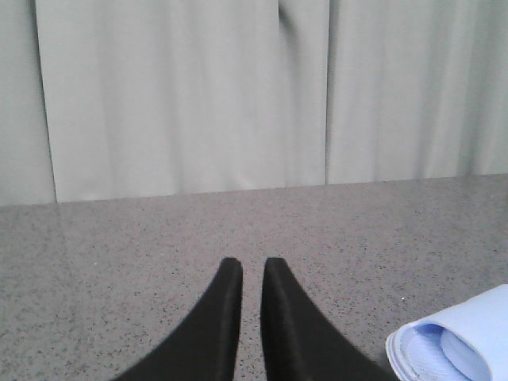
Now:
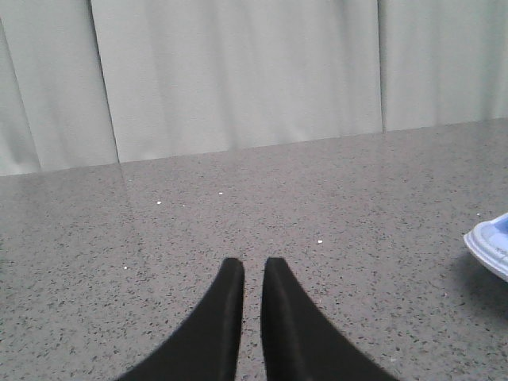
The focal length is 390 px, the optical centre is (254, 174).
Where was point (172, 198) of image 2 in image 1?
[110, 256]
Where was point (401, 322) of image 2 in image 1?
out of view
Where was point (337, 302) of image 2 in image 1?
out of view
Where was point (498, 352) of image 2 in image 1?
out of view
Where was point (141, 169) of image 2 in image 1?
[80, 213]
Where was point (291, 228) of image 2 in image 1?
hidden
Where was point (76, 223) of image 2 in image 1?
[3, 285]
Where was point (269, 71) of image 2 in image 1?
[220, 119]
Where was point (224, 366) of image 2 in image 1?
on the gripper
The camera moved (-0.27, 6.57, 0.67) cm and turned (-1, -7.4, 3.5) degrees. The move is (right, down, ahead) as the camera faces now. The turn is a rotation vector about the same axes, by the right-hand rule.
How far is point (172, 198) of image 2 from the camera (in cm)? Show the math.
In image 1: (110, 256)
Lens distortion: small
Without the rotation = (110, 256) rotated by (1, 7.4, -3.5) degrees = (170, 253)
Disparity in y = 253 - 198 = 55 px
Pixels from centre = 253 - 174 = 79 px
Depth = (focal length * move down - pixels from centre * move ahead) / disparity = (390 * 6.57 - 79 * 0.67) / 55 = (2562.3 - 52.93) / 55 = 2509.37 / 55 = 45.6 cm
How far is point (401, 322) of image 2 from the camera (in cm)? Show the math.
In image 1: out of view, so can't triangulate
Depth ≈ 23.9 cm
